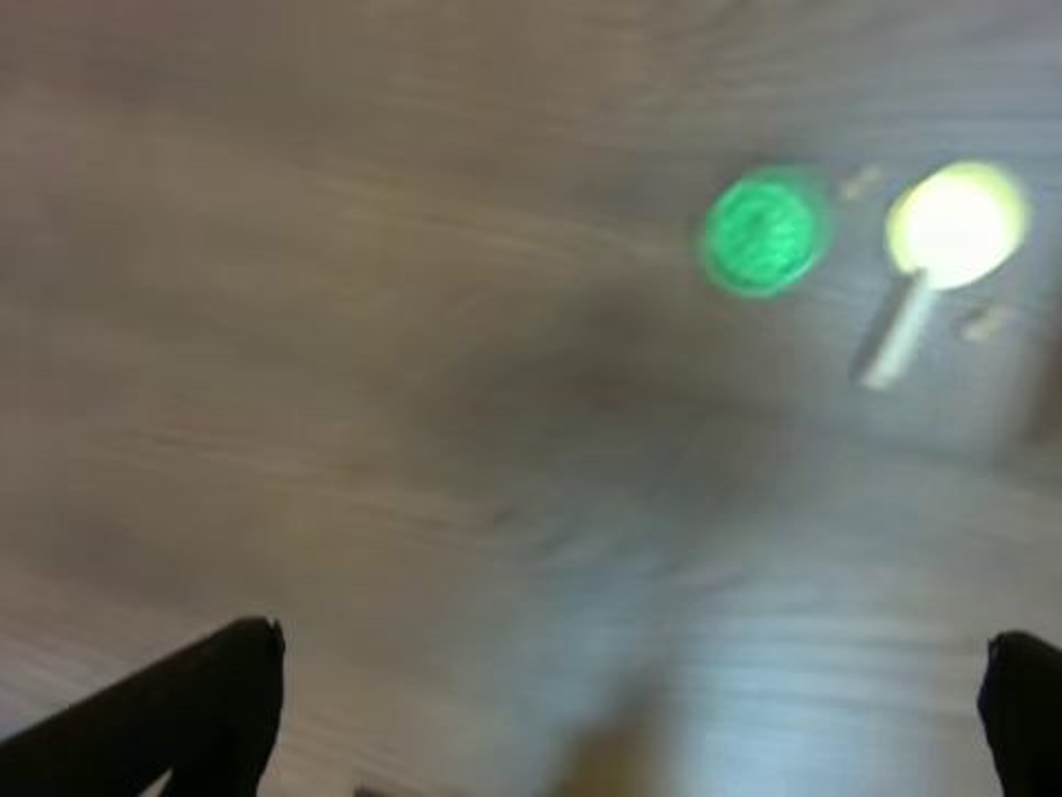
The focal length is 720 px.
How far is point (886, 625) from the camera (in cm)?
36.6
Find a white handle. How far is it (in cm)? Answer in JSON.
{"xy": [892, 353], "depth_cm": 33.3}
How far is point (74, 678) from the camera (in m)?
0.465
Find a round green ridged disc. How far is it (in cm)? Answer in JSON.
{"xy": [771, 218], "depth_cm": 32.2}
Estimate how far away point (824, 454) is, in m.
0.357
